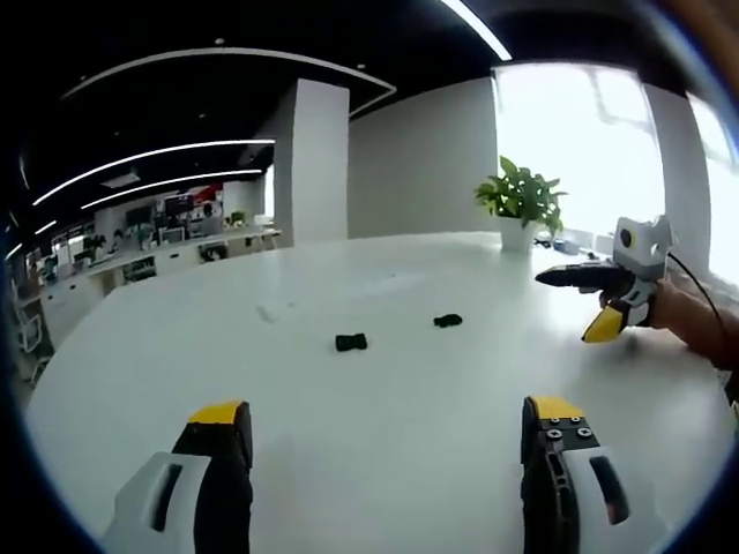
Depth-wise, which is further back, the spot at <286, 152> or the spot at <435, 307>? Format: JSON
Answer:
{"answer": "spot at <286, 152>"}
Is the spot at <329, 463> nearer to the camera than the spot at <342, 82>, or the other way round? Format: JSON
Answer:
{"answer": "spot at <329, 463>"}
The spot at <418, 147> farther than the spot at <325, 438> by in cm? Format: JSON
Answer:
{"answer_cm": 227.6}
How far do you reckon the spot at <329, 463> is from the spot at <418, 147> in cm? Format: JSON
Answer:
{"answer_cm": 290.1}
